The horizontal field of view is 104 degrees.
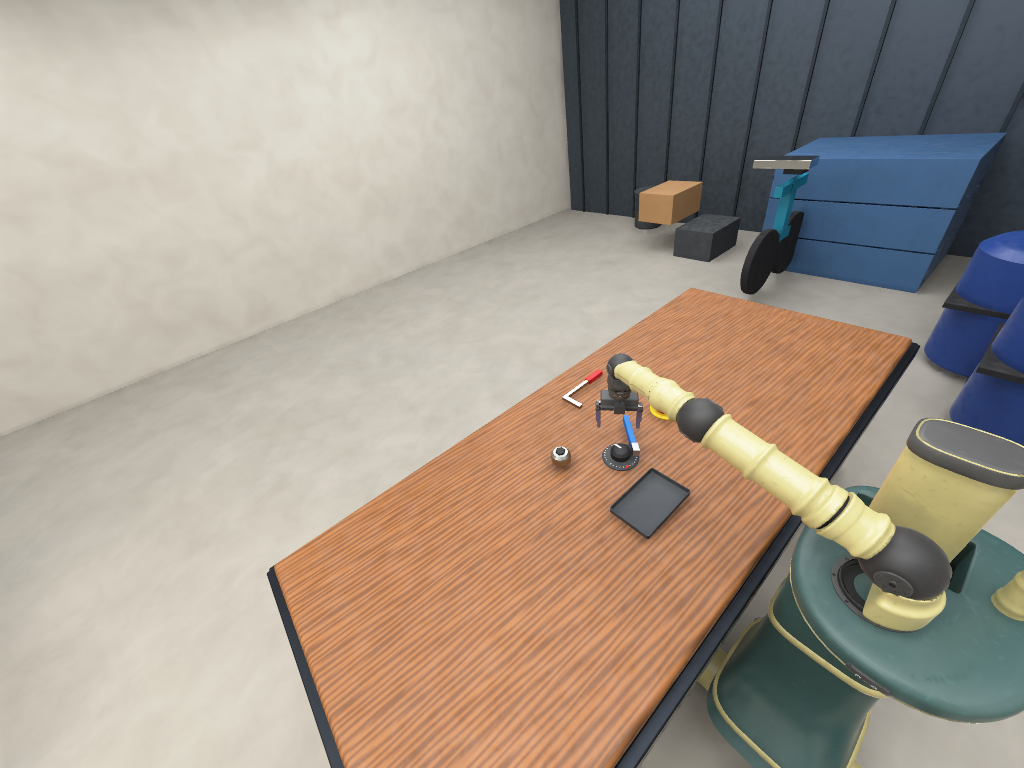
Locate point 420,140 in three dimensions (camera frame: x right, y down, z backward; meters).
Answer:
(-1.167, -3.105, -5.107)

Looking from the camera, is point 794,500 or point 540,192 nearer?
point 794,500

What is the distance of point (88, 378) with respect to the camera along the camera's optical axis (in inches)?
155.55

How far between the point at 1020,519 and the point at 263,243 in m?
6.11

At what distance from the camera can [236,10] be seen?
3651 mm

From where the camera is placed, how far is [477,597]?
42.78 inches

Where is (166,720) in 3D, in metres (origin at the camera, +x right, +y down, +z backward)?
(-1.440, 1.403, -1.670)

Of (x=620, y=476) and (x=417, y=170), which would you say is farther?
(x=417, y=170)

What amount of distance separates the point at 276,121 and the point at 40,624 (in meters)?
4.46

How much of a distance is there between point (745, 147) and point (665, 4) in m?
1.86

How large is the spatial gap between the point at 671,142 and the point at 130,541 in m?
6.67

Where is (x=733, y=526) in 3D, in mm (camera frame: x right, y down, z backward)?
(630, 405, -1140)

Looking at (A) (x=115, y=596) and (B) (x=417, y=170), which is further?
(B) (x=417, y=170)

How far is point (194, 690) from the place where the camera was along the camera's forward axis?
1.75 m

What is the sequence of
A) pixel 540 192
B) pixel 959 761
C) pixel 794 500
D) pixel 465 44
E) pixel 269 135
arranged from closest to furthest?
1. pixel 794 500
2. pixel 959 761
3. pixel 269 135
4. pixel 465 44
5. pixel 540 192

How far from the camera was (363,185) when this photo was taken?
4.88m

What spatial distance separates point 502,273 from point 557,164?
2.83 meters

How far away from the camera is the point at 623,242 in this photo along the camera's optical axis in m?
5.38

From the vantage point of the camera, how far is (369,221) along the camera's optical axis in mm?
5083

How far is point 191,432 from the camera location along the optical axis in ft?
10.89

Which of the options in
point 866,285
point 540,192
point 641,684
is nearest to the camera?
point 641,684

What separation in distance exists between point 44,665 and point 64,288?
10.871 ft

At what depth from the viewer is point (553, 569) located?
3.666ft
